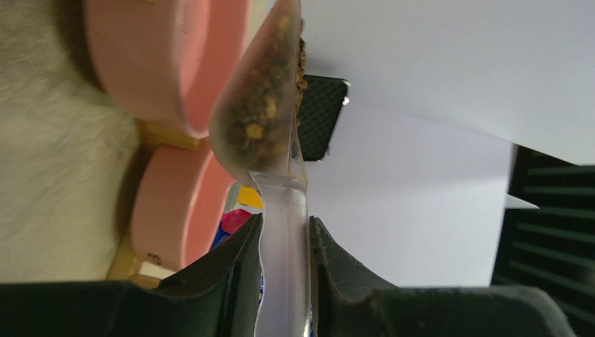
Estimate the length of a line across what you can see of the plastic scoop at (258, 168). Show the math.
Physical size: about 3.4 cm
Endpoints: (227, 170), (304, 167)
Size in pixels = sqrt((304 - 227)^2 + (170 - 167)^2) = 77 px
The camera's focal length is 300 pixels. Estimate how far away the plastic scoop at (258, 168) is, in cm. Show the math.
Depth = focal length * physical size / size in pixels = 300 * 3.4 / 77 = 13.2 cm
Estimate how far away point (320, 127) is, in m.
0.946
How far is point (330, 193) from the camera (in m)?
1.073
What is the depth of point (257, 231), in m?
0.122
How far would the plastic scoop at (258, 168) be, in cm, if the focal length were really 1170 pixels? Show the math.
Depth = focal length * physical size / size in pixels = 1170 * 3.4 / 77 = 51.7 cm
